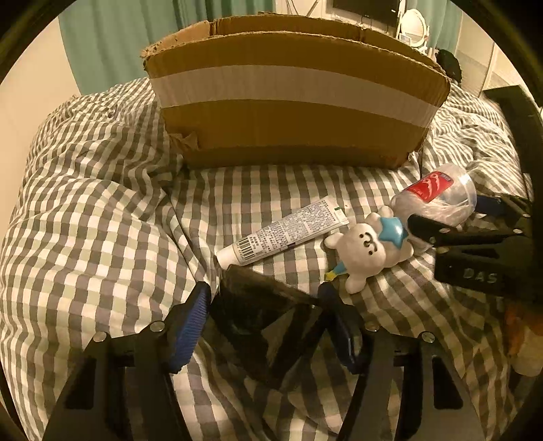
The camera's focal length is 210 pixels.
Operator: At what distance from the camera does the spot at pixel (313, 205) appear, in meters? Format: JSON
Robot: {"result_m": 0.181}
Operator: I need to know which of the spot at pixel (243, 155) and the spot at pixel (346, 343) is farther from the camera. Format: JSON
Robot: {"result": "spot at pixel (243, 155)"}
Operator: The spot at pixel (192, 167) is how far from the camera, in meters? Format: JSON
Robot: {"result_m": 0.216}
Operator: When you look at this photo, can you tell me which of the two, the spot at pixel (359, 336) or the spot at pixel (138, 322), is positioned farther away from the camera that took it? Format: JSON
Robot: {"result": "spot at pixel (138, 322)"}
Operator: From this vantage point, how far off is the spot at pixel (161, 212), in meters? Format: JSON
Robot: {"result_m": 0.191}
Operator: Please compute the straight-line distance between the spot at pixel (313, 205) and the spot at pixel (161, 212). Answer in meters. Format: JSON
Robot: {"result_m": 0.146}
